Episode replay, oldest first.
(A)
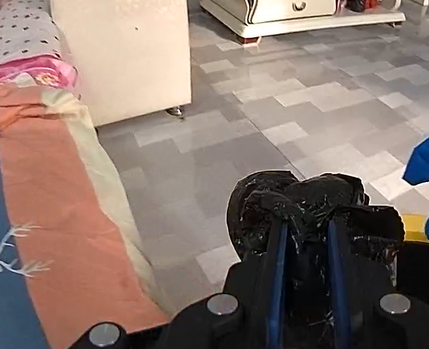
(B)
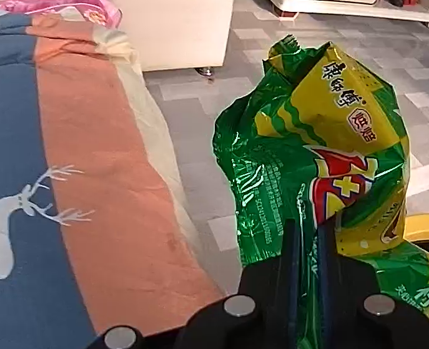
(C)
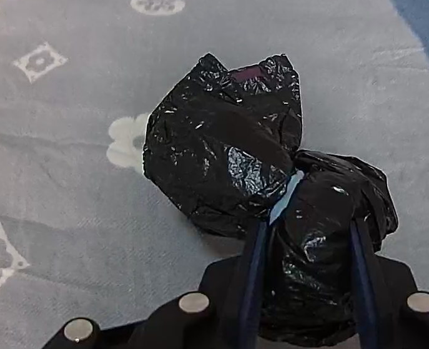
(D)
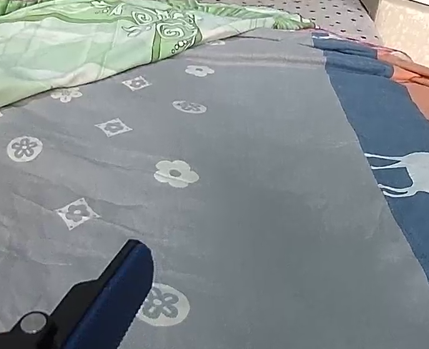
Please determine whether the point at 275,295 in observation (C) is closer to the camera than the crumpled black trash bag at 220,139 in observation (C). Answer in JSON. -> {"value": true}
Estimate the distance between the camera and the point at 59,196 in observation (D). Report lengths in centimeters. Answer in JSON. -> {"value_cm": 36.7}
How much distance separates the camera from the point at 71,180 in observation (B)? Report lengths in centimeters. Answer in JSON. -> {"value_cm": 36.7}
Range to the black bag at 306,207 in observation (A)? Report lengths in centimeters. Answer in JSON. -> {"value_cm": 13.6}
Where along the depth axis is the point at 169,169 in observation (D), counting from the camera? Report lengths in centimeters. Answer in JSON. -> {"value_cm": 41.3}
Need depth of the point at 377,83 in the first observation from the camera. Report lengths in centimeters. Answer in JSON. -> {"value_cm": 167.9}
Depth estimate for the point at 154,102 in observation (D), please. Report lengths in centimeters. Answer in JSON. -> {"value_cm": 53.3}
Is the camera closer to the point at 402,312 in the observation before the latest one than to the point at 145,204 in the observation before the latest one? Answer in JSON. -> {"value": true}
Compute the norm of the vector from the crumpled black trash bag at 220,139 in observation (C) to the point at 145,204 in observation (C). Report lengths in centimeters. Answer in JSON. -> {"value_cm": 8.2}
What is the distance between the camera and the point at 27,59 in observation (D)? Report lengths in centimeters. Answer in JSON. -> {"value_cm": 59.2}
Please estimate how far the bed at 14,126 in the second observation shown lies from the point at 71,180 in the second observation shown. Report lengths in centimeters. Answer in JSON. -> {"value_cm": 12.0}
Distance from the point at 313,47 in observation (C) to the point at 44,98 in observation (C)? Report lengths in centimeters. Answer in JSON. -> {"value_cm": 20.4}
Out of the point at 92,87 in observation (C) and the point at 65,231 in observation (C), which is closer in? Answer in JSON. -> {"value": "point at 65,231 in observation (C)"}
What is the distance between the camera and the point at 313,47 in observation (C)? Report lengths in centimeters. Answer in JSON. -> {"value_cm": 27.8}
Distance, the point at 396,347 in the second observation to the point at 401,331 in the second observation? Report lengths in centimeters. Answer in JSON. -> {"value_cm": 0.5}
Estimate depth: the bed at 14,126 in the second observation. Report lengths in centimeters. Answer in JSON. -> {"value_cm": 40.9}
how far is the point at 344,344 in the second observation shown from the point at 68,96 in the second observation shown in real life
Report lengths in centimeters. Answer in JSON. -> {"value_cm": 45.5}
